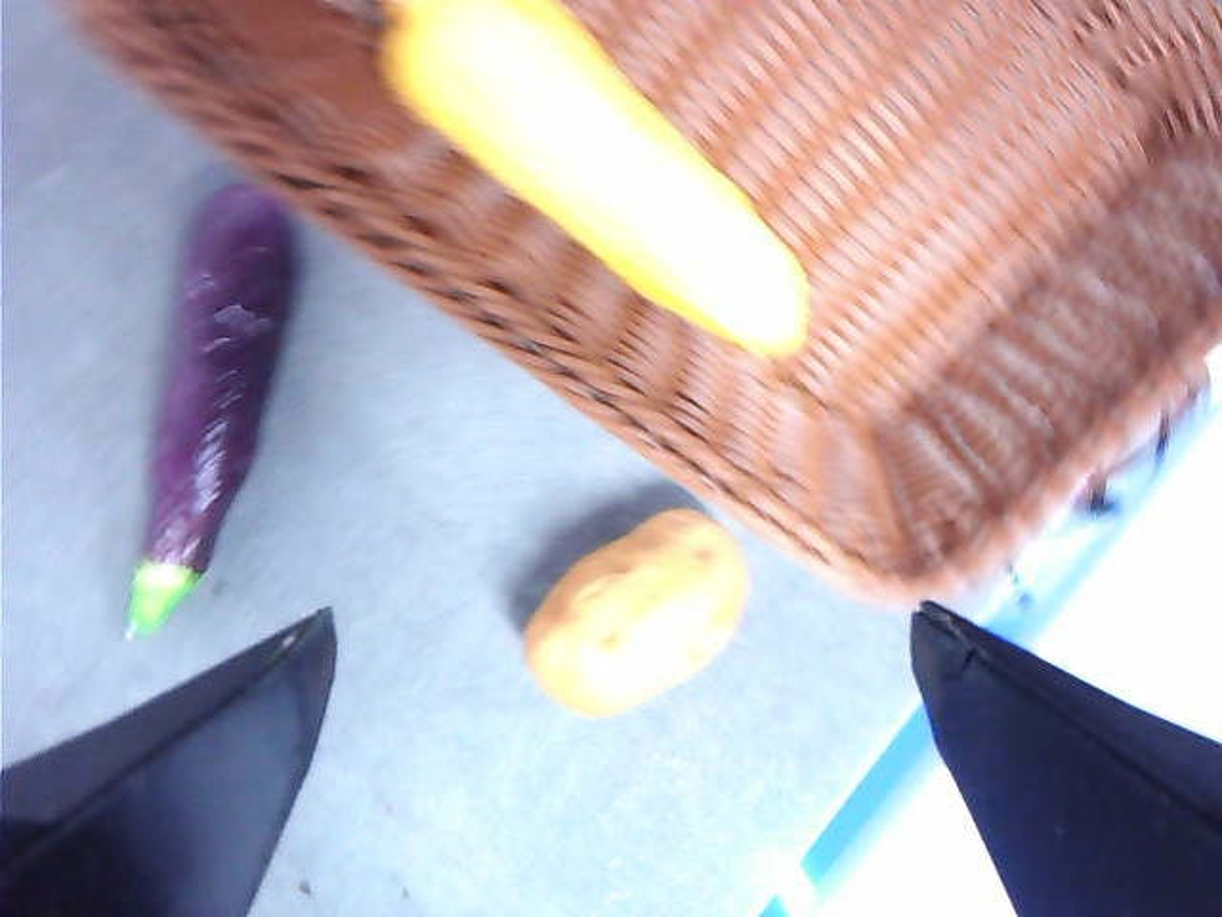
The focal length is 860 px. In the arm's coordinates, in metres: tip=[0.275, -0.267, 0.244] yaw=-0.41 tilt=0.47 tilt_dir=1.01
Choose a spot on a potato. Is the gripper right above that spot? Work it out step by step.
Potato: at (642, 612)
Spot straight below the gripper: (586, 583)
Error right in the picture ≈ 0.020 m
Error up in the picture ≈ -0.011 m
Picture right, in the arm's axes = (cos(yaw), sin(yaw)) = (cos(-0.41), sin(-0.41)) = (0.917, -0.399)
Picture up, in the arm's axes = (-sin(yaw), cos(yaw)) = (0.399, 0.917)
Move = error right · picture right + error up · picture up = 0.020 · (0.917, -0.399) + (-0.011) · (0.399, 0.917) = (0.014, -0.018) m
Goal = tip + move = (0.275, -0.267) + (0.014, -0.018) = (0.289, -0.285) m
Length of the move = √(0.014² + (-0.018)²) = 0.023 m
Lined up (within 0.02 m)? 0.023 ≥ 0.02, so no
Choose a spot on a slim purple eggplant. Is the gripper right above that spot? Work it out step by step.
Slim purple eggplant: at (235, 291)
Spot straight below the gripper: (586, 583)
Error right in the picture ≈ -0.132 m
Error up in the picture ≈ 0.110 m
Picture right, in the arm's axes = (cos(yaw), sin(yaw)) = (cos(-0.41), sin(-0.41)) = (0.917, -0.399)
Picture up, in the arm's axes = (-sin(yaw), cos(yaw)) = (0.399, 0.917)
Move = error right · picture right + error up · picture up = -0.132 · (0.917, -0.399) + 0.110 · (0.399, 0.917) = (-0.077, 0.154) m
Goal = tip + move = (0.275, -0.267) + (-0.077, 0.154) = (0.198, -0.113) m
Length of the move = √((-0.077)² + 0.154²) = 0.172 m
Lined up (within 0.02 m)? 0.172 ≥ 0.02, so no
